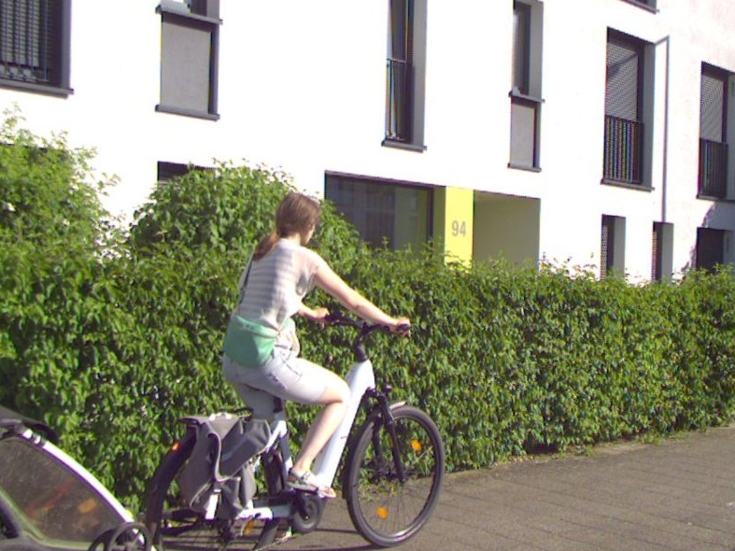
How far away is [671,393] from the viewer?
9.18 meters

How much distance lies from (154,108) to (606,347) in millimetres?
4854

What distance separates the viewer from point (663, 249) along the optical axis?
16120mm

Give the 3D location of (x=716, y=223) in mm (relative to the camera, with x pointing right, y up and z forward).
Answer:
(6394, 911, 17196)

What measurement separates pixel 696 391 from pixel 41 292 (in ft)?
22.0

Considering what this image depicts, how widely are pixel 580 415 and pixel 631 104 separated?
8.69 meters

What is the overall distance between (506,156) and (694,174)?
5177 millimetres

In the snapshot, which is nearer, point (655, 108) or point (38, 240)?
point (38, 240)

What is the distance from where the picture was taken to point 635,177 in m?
15.5

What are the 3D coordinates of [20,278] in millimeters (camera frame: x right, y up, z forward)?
(-1718, -17, 4537)

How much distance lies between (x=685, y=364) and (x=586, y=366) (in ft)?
5.62

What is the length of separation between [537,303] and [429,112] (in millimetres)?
4995

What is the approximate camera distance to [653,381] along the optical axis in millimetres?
8624

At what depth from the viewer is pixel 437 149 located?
12.0 metres

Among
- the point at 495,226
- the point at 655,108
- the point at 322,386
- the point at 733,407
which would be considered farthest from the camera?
the point at 655,108

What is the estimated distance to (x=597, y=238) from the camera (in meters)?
14.4

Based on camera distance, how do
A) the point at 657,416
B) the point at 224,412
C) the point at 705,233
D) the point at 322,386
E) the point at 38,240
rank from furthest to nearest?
the point at 705,233 → the point at 657,416 → the point at 38,240 → the point at 322,386 → the point at 224,412

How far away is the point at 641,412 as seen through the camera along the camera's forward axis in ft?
28.2

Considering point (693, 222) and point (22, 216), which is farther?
point (693, 222)

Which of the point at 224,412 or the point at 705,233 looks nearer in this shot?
the point at 224,412

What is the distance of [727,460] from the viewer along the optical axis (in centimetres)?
753

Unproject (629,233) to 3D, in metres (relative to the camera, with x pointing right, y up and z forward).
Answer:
(4.23, 0.64, 15.10)

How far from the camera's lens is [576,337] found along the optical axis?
308 inches
